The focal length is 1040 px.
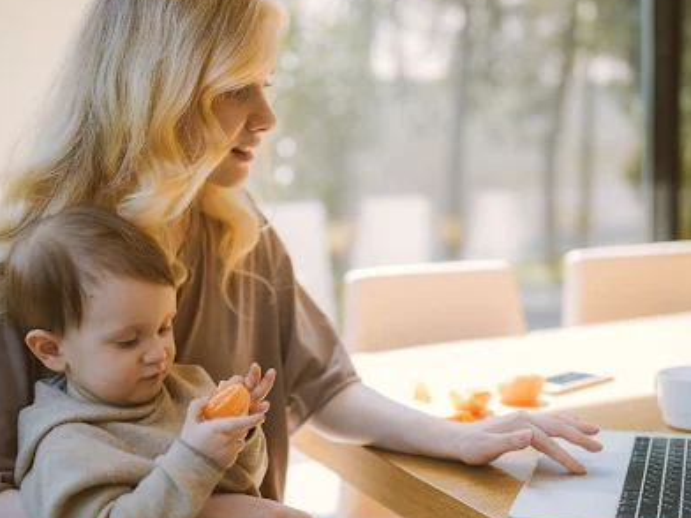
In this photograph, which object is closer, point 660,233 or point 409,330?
point 409,330

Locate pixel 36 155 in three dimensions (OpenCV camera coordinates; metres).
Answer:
(-0.42, -0.14, 1.42)

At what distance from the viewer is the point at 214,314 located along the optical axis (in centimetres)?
162

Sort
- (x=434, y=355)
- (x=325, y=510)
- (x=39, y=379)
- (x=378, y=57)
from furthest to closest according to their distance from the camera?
1. (x=378, y=57)
2. (x=325, y=510)
3. (x=434, y=355)
4. (x=39, y=379)

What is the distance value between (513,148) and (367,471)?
2.96m

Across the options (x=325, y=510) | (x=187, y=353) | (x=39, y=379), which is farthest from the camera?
(x=325, y=510)

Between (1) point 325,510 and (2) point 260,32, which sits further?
(1) point 325,510

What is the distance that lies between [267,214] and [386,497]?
553 millimetres

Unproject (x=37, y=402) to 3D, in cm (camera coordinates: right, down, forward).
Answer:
(-38, 18, 129)

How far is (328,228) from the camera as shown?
4.06 m

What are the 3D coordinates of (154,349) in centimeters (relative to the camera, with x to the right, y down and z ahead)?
(-23, 11, 128)

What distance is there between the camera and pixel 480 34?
426 centimetres

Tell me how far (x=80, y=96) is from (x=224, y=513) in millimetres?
599

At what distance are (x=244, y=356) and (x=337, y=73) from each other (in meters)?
2.51

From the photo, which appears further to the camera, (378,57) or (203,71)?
(378,57)

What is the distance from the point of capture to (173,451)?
44.8 inches

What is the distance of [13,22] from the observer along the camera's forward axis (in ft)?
10.2

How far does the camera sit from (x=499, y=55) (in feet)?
14.1

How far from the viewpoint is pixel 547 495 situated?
1291mm

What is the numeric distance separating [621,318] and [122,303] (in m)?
1.95

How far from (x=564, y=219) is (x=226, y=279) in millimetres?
3101

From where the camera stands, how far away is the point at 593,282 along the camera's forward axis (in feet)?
9.28

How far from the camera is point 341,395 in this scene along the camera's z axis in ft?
5.50
